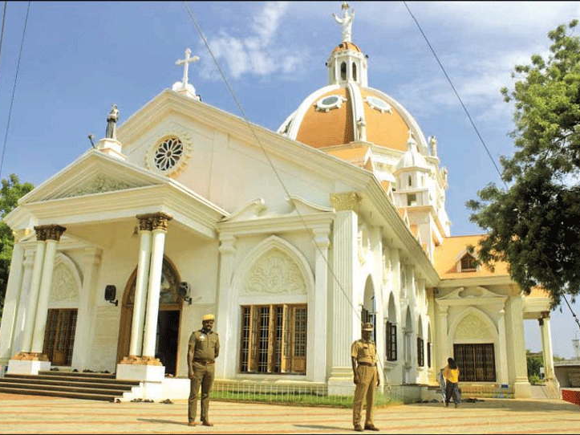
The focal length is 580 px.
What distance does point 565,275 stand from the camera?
1608 cm

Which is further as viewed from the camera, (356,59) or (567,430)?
(356,59)

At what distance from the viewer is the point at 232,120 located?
58.2 ft

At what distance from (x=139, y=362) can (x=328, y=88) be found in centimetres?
3051

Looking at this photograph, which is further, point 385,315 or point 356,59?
point 356,59

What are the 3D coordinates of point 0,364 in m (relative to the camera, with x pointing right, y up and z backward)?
(-8.94, -4.55, -17.67)

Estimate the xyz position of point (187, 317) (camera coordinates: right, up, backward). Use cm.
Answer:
(-302, -294, -1693)

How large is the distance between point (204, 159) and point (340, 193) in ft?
16.0

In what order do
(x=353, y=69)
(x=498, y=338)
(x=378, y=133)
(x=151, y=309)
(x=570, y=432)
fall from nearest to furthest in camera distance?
(x=570, y=432), (x=151, y=309), (x=498, y=338), (x=378, y=133), (x=353, y=69)

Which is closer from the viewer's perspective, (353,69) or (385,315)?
(385,315)

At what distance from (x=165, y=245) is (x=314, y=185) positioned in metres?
4.99

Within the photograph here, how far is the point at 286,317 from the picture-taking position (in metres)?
15.9

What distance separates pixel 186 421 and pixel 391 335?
12.0 metres

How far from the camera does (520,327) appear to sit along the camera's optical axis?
26376 mm

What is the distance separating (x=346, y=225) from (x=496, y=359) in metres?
15.0

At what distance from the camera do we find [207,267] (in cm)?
1717

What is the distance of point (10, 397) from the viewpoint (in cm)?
1234

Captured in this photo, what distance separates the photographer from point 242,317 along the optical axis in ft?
54.1

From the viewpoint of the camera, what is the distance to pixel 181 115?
62.0 feet

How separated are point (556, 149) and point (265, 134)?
8112mm

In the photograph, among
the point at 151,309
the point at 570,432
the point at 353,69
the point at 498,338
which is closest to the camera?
the point at 570,432

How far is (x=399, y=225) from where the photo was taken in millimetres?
19384

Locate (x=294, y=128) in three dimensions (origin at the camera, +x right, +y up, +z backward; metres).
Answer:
(0.30, 5.55, -35.73)
